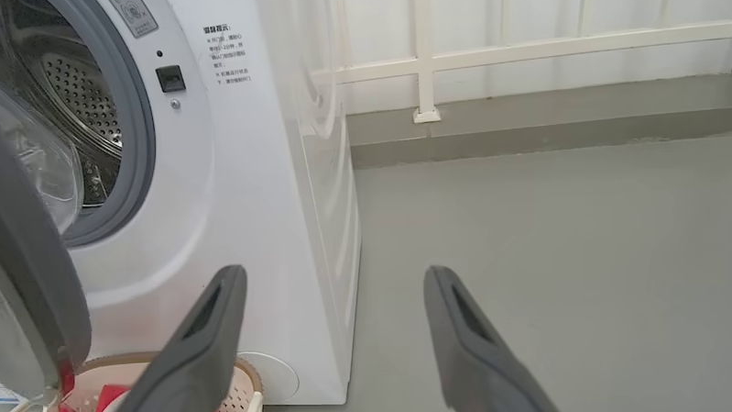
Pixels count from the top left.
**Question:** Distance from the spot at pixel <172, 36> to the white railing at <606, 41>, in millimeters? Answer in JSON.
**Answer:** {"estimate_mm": 1115}

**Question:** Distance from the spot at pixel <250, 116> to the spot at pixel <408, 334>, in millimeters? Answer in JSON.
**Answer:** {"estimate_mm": 461}

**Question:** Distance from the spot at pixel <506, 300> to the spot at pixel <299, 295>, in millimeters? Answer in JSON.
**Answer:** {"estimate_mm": 409}

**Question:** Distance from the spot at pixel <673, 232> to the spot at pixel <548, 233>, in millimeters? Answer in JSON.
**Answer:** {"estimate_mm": 212}

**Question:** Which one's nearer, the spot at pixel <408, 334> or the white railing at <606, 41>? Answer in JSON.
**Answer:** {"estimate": "spot at pixel <408, 334>"}

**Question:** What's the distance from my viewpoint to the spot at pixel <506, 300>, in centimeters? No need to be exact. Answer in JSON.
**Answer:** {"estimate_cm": 75}

